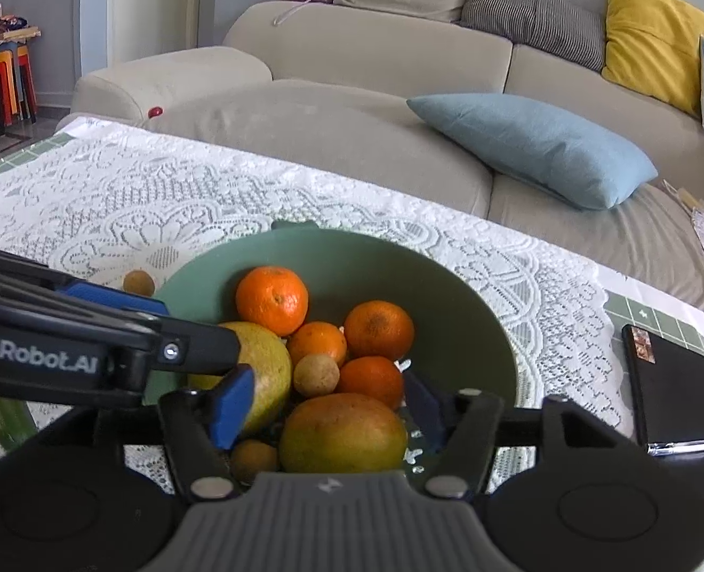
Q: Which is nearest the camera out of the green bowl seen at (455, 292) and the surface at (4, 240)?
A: The green bowl seen at (455, 292).
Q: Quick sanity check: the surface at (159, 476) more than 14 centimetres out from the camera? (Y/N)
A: Y.
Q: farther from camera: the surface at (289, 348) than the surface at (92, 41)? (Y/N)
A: N.
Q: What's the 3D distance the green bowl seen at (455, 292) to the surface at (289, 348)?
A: Roughly 10.9 centimetres.
